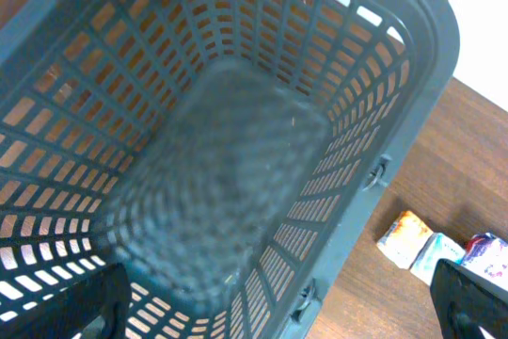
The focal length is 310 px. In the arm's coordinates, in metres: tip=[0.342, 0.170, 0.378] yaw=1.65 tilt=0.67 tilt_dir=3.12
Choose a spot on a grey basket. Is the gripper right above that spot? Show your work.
Grey basket: at (201, 125)
Going straight down, the gripper lands at: (262, 243)
Error right in the picture: about -0.097 m
Error up in the picture: about 0.176 m
Picture right, in the arm's axes = (cos(yaw), sin(yaw)) = (cos(1.65), sin(1.65)) = (-0.079, 0.997)
Picture up, in the arm's axes = (-sin(yaw), cos(yaw)) = (-0.997, -0.079)
Move = error right * picture right + error up * picture up = -0.097 * (-0.079, 0.997) + 0.176 * (-0.997, -0.079) = (-0.168, -0.111) m
New position = tip + move = (0.342, 0.170) + (-0.168, -0.111) = (0.174, 0.059) m
Length of the move = sqrt((-0.168)^2 + (-0.111)^2) = 0.201 m
Lined up (within 0.02 m)? 0.201 >= 0.02, so no
